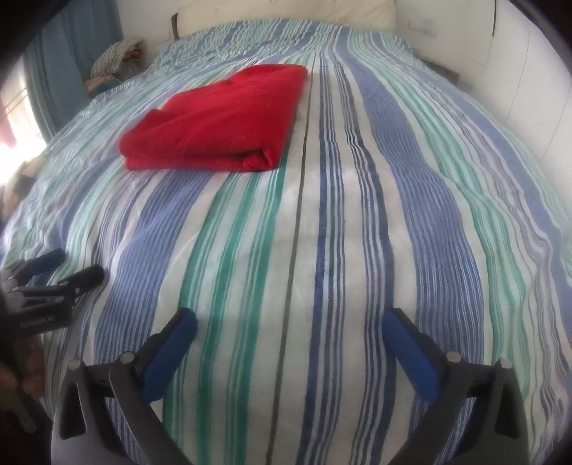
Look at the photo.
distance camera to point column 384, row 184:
15 cm
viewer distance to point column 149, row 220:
14 cm
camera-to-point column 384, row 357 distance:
9 cm
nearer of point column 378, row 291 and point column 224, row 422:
point column 224, row 422
